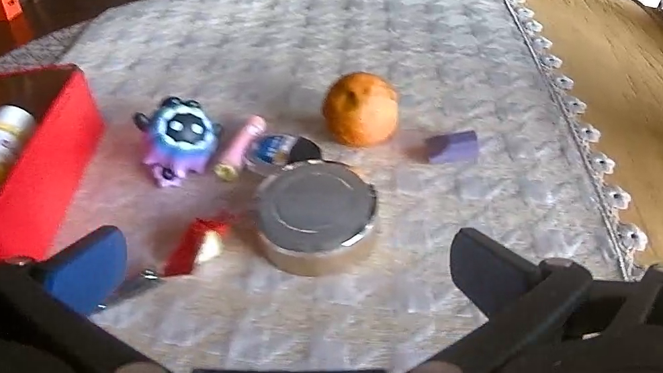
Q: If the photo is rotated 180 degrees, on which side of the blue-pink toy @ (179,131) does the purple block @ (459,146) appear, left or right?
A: Left
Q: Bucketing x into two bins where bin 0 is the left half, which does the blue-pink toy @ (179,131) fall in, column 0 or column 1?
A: Column 0
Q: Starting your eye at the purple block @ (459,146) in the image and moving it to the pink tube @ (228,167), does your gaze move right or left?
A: Left
